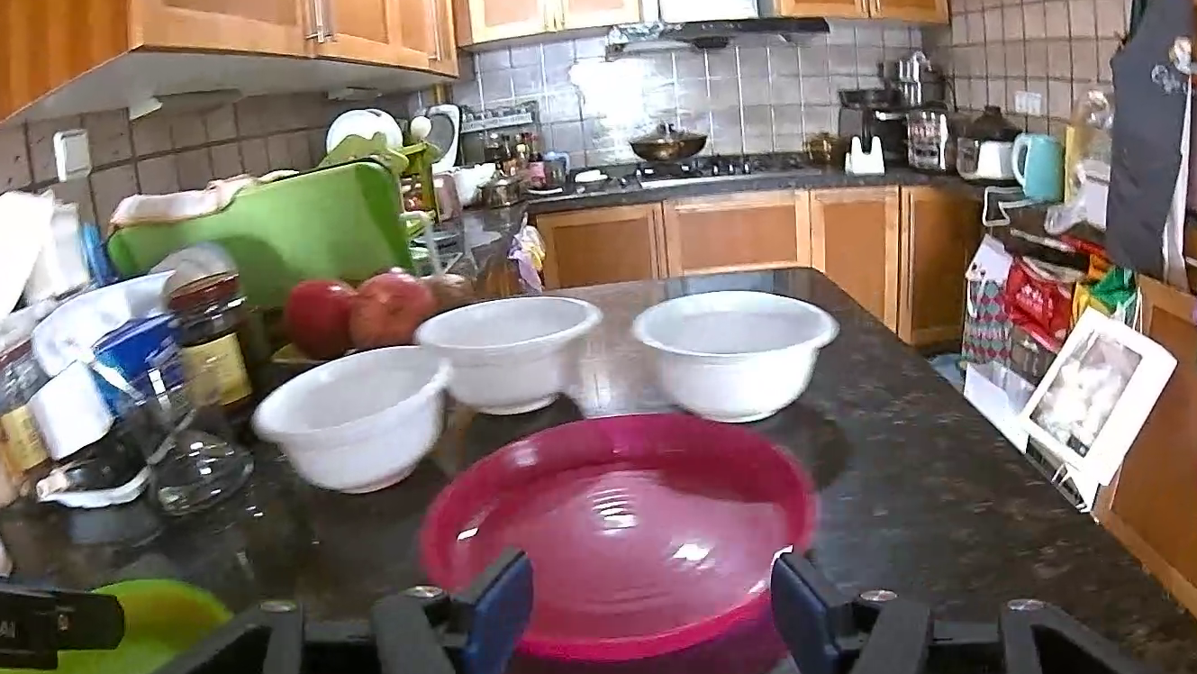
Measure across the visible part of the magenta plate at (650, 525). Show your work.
Actual span ≈ 17.9 cm
Edge pixels: (424, 565), (814, 511)
Apparent span = √((814 − 424)² + (565 − 511)²) = 394 px
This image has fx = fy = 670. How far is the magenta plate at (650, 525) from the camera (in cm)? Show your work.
Depth = focal length × actual span ÷ apparent span = 670 × 17.9 ÷ 394 = 30.4 cm
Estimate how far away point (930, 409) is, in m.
0.41
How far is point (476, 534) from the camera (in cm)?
32.8
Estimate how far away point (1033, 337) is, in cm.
194.8
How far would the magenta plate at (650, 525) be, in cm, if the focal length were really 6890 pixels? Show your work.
Depth = focal length × actual span ÷ apparent span = 6890 × 17.9 ÷ 394 = 313.0 cm
